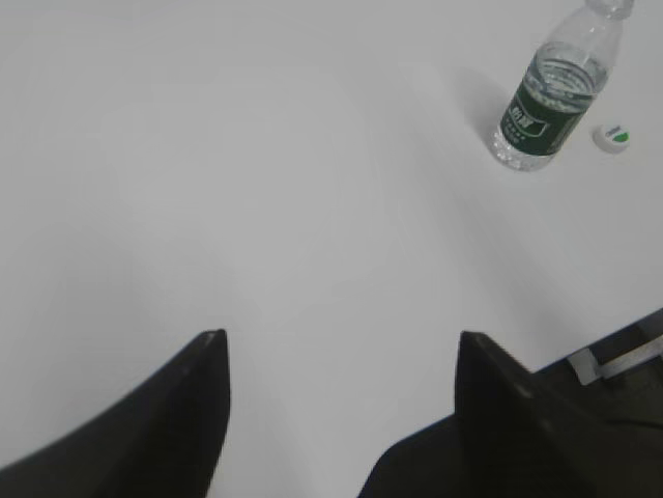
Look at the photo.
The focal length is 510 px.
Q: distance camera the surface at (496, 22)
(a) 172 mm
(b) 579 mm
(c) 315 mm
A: b
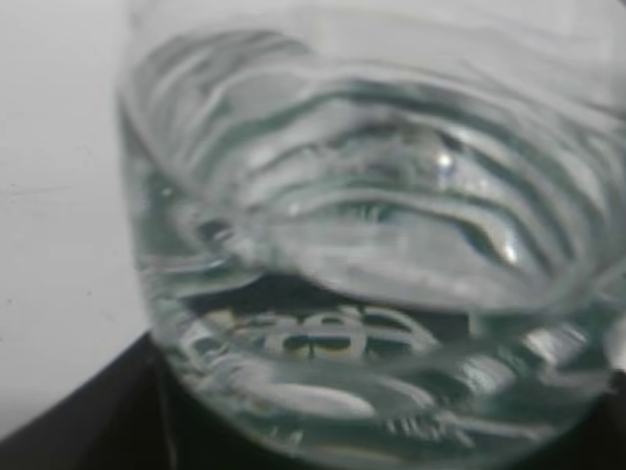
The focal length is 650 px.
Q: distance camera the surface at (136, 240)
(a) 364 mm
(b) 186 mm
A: b
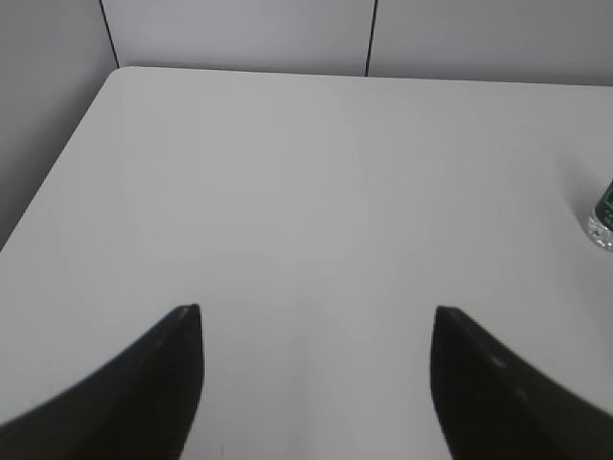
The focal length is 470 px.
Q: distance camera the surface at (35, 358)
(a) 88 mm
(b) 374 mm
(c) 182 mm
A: b
